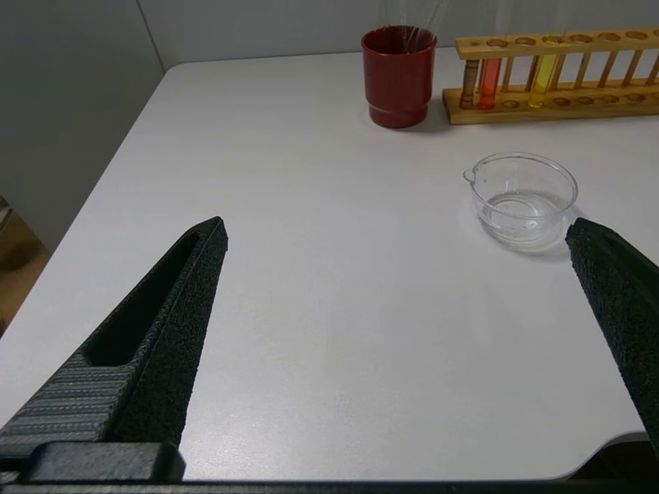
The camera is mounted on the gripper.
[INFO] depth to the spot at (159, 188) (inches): 18.5
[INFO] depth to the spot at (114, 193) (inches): 18.6
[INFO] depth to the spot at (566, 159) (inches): 17.0
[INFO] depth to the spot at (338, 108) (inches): 21.3
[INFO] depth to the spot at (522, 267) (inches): 13.7
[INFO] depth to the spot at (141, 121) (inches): 22.2
